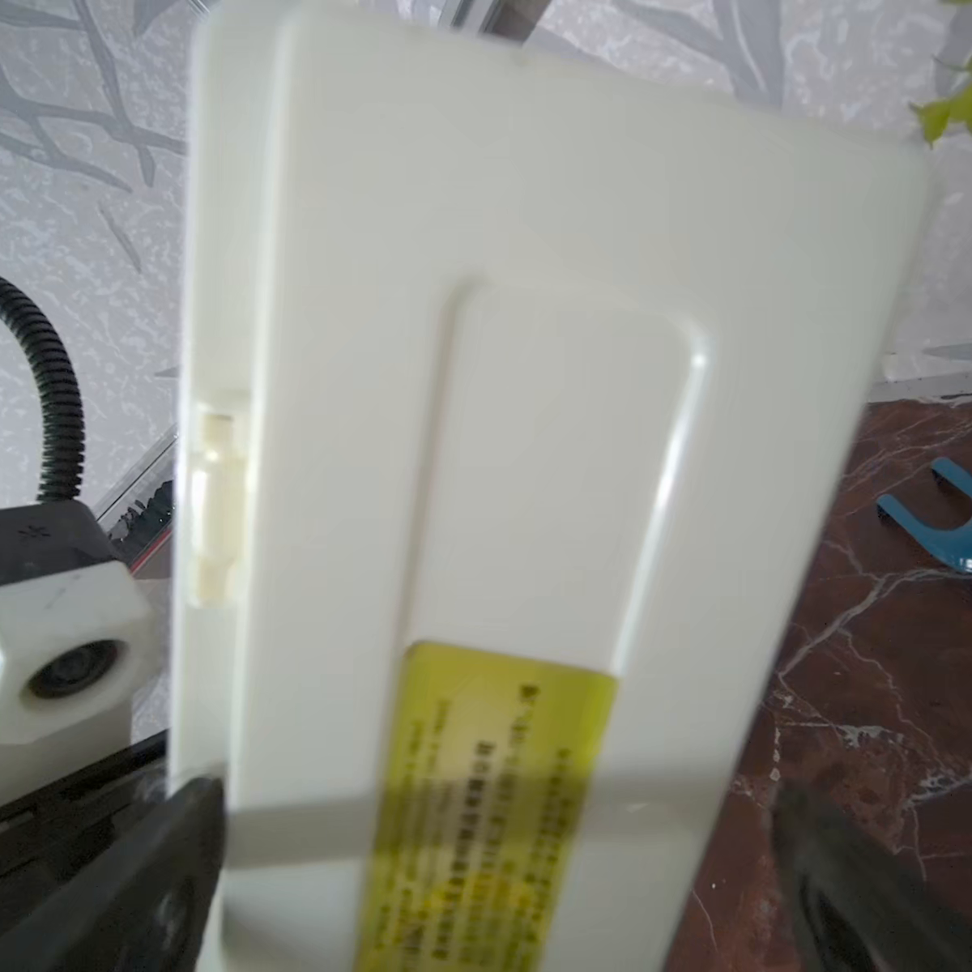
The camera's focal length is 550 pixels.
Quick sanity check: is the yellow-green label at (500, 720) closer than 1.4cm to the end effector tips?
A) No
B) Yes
A
